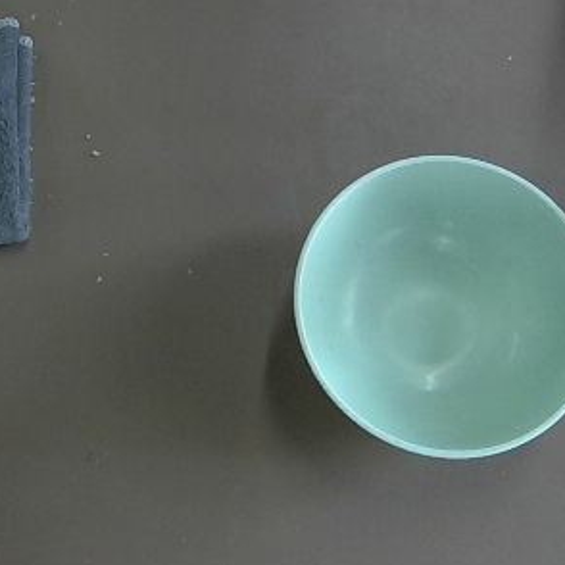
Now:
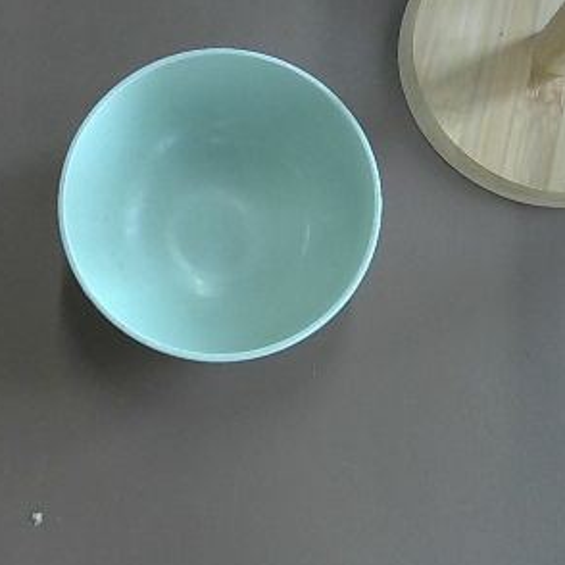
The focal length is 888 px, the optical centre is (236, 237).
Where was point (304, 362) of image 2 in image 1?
[494, 461]
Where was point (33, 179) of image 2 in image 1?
[249, 252]
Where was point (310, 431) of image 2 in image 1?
[495, 530]
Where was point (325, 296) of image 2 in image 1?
[539, 406]
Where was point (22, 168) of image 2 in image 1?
[239, 240]
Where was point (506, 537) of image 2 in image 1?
out of view
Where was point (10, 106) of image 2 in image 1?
[233, 180]
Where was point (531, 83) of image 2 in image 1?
out of view
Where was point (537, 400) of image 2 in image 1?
out of view
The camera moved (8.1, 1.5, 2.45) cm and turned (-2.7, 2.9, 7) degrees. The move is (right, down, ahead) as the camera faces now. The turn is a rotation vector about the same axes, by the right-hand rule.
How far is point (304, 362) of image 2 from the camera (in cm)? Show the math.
In image 1: (494, 461)
Lens distortion: small
Without the rotation = (494, 461) rotated by (2.7, -2.9, -7) degrees = (466, 385)
Shift in x = 466 − 304 = 162 px
Pixels from centre = 466 − 236 = 230 px
Depth = (focal length × move right − pixels from centre × move ahead) / shift = (888 × 8.1 − 230 × 2.45) / 162 = (7192.8 − 563.5) / 162 = 6629.3 / 162 = 40.9 cm
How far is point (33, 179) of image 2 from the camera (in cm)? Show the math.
In image 1: (249, 252)
Lens distortion: small
Without the rotation = (249, 252) rotated by (2.7, -2.9, -7) degrees = (203, 211)
Shift in x = 203 − 33 = 170 px
Pixels from centre = 203 − 236 = -33 px
Depth = (focal length × move right − pixels from centre × move ahead) / shift = (888 × 8.1 − (-33) × 2.45) / 170 = (7192.8 − (-80.85)) / 170 = 7273.65 / 170 = 42.8 cm
